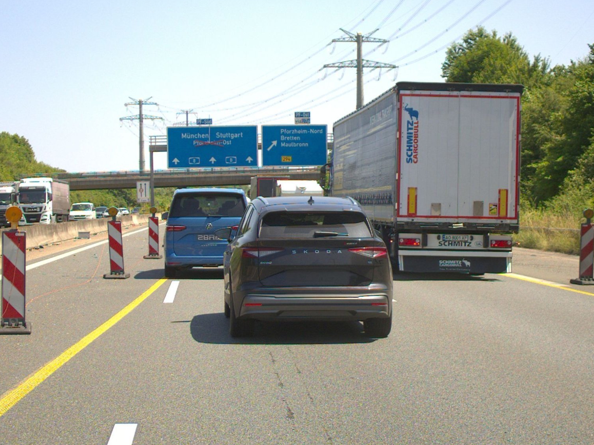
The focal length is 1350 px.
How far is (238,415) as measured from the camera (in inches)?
388

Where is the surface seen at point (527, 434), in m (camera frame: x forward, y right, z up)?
(9.09, 1.54, -1.41)

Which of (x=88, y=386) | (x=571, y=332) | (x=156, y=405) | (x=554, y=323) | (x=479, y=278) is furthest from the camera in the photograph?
(x=479, y=278)

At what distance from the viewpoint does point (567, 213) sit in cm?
5567

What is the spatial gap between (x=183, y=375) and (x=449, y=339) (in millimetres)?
4433

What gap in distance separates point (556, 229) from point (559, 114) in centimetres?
2237

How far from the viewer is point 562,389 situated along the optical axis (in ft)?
37.2

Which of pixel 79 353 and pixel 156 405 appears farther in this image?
pixel 79 353

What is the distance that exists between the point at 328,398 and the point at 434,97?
17.0 metres

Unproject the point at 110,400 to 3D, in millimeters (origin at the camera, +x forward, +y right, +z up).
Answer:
(10421, -1440, -1365)

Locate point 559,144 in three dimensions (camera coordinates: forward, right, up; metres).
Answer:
(68.67, 13.25, 3.93)

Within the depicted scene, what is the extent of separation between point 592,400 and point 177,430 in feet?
11.4

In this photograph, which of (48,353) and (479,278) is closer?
(48,353)

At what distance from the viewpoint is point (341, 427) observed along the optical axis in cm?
926

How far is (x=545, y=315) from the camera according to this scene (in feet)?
62.5

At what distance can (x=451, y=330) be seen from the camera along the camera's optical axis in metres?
16.5

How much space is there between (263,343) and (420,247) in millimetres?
12741

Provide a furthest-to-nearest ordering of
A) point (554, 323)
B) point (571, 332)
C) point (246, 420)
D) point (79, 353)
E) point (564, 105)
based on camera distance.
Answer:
point (564, 105)
point (554, 323)
point (571, 332)
point (79, 353)
point (246, 420)

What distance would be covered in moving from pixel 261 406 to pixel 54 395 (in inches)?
66.0

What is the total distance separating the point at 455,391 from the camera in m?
11.1

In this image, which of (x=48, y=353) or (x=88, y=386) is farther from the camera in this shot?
(x=48, y=353)

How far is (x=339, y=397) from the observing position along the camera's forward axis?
1077 centimetres

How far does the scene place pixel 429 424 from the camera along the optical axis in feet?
31.2
